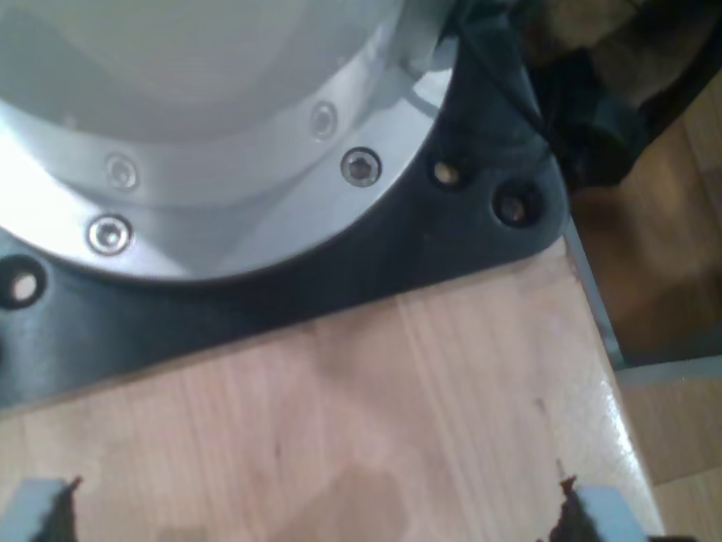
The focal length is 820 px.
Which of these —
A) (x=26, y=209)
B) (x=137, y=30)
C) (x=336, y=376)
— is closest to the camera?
(x=137, y=30)

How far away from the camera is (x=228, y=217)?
0.144m

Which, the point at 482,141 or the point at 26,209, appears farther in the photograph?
the point at 482,141

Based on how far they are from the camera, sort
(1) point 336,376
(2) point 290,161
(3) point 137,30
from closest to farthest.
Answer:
(3) point 137,30, (2) point 290,161, (1) point 336,376

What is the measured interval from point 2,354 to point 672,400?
0.923 meters

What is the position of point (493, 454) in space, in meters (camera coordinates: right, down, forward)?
(0.030, 0.041, 0.185)

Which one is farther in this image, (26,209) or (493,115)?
(493,115)

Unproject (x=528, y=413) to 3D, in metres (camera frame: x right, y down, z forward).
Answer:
(0.038, 0.032, 0.187)

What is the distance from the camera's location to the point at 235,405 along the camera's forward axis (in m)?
0.180

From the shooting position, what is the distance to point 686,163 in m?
1.029

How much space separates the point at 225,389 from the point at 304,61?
0.342 ft

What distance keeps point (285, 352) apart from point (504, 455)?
0.177ft

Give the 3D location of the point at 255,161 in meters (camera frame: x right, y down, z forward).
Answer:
(-0.015, -0.015, 0.116)

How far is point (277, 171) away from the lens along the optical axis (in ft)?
0.415

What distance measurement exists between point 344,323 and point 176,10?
120mm

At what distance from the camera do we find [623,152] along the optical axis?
19.3cm

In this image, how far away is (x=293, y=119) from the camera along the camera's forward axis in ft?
0.353

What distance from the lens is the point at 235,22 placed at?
77mm

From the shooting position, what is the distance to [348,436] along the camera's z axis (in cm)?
18.2

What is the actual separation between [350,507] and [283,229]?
0.208 feet

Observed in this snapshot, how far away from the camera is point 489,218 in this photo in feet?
0.617

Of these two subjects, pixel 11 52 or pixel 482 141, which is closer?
pixel 11 52
